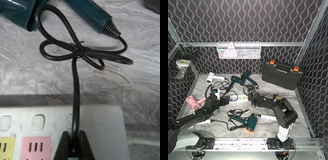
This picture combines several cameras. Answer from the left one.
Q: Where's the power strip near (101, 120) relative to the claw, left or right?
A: Right
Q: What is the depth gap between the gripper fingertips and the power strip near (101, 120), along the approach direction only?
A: 0.029 m
